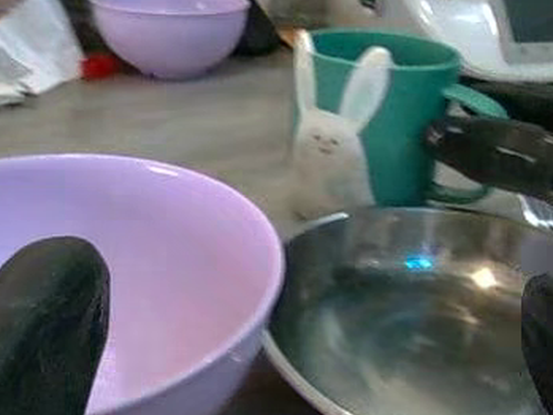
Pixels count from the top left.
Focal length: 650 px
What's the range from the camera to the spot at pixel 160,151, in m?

~0.432 m

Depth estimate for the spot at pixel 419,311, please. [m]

~0.266 m

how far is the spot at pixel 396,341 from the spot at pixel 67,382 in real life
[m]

~0.189 m

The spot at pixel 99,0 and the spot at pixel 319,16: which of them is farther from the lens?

The spot at pixel 319,16

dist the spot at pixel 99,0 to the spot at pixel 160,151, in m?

~0.199 m

